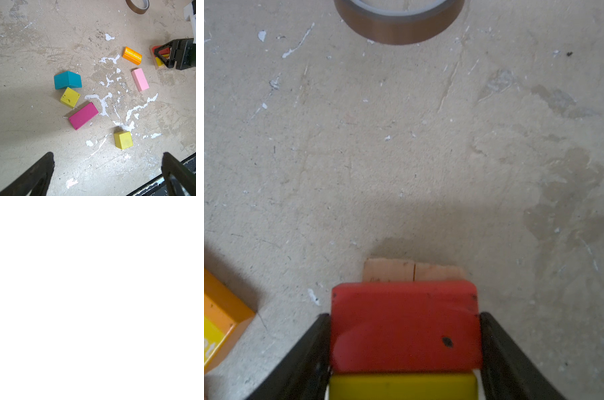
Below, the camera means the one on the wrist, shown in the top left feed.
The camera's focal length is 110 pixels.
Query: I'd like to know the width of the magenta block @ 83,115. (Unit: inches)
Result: around 1.1 inches
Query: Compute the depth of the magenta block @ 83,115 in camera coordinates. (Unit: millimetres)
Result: around 237 millimetres
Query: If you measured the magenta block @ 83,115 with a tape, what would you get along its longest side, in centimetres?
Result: around 6.0 centimetres
